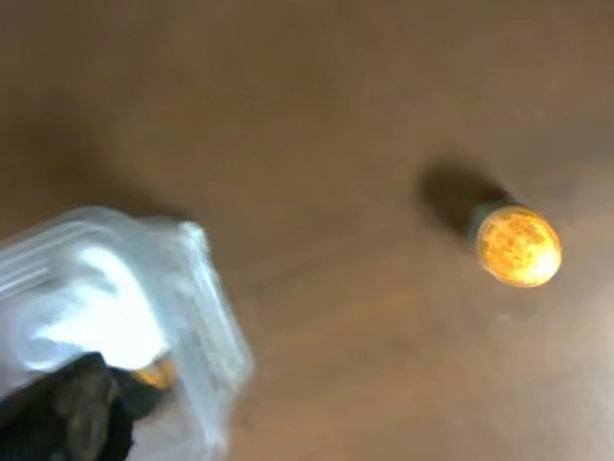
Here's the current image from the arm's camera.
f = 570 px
(1) Is the container at 99,284 on the left or right of the gripper as seen in the photo?
Solution: left
(2) Would moving the gripper 3 in in its pointing direction leave it still before the container at 99,284?
Solution: yes
